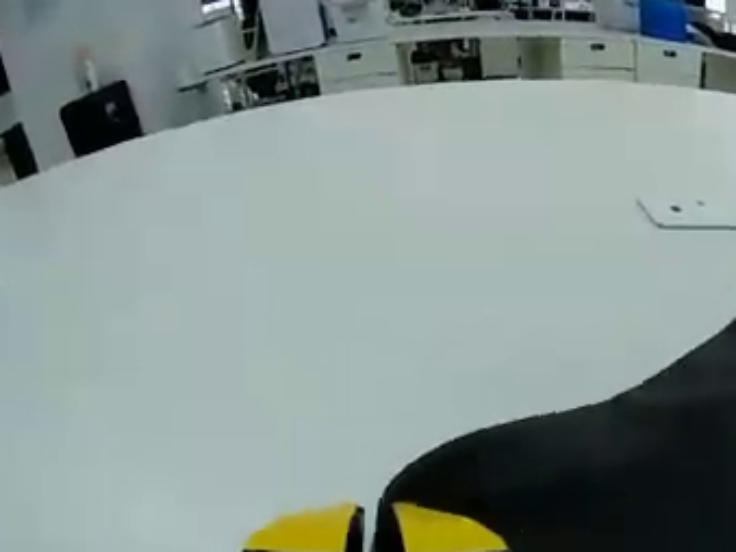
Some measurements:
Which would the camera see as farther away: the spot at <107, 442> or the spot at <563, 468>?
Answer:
Between the spot at <107, 442> and the spot at <563, 468>, the one lying at greater depth is the spot at <107, 442>.
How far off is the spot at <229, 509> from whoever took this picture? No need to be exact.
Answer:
The range from the camera to the spot at <229, 509> is 174 millimeters.
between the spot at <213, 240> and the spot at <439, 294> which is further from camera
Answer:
Of the spot at <213, 240> and the spot at <439, 294>, the more remote from the camera is the spot at <213, 240>.
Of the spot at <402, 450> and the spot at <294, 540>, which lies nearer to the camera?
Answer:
For the spot at <402, 450> versus the spot at <294, 540>, closer to the camera is the spot at <294, 540>.
